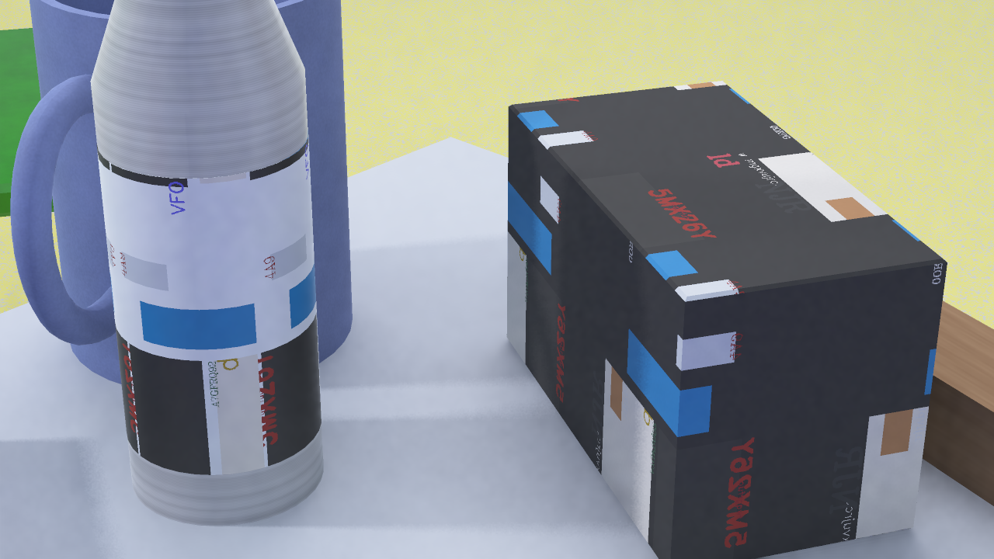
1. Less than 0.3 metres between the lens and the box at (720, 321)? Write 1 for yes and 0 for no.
0
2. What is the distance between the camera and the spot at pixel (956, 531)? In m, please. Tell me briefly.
Roughly 0.444 metres.
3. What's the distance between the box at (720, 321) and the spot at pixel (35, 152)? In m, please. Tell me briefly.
My estimate is 0.175 metres.
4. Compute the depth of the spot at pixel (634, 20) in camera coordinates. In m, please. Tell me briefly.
Depth: 3.335 metres.
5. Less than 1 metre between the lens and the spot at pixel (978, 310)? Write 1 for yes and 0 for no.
0
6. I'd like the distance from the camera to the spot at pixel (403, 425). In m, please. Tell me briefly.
About 0.487 metres from the camera.
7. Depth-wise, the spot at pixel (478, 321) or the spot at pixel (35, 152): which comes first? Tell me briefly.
The spot at pixel (35, 152) sits closer.
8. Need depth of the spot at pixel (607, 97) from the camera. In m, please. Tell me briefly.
It's 0.503 metres away.
